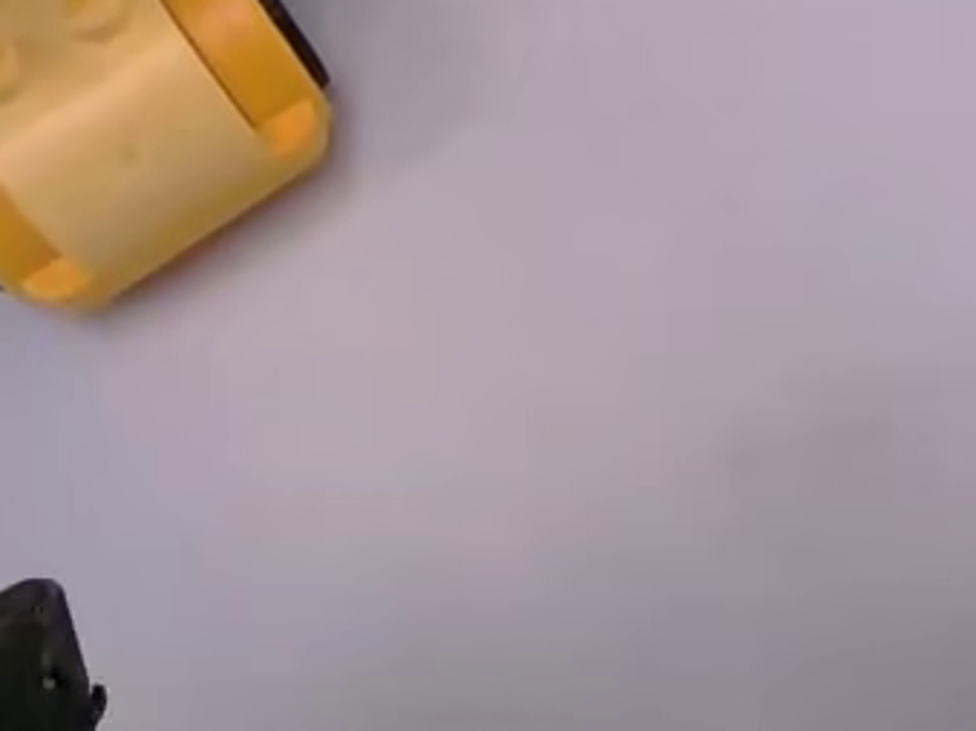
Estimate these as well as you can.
4 cm forward along the gripper axis — would that still leave it short of the car seen at <59, 15>? Return a boolean.
True

Would the gripper have to move left or right to meet the car seen at <59, 15>? Reply in plain English.
I'm going with left.

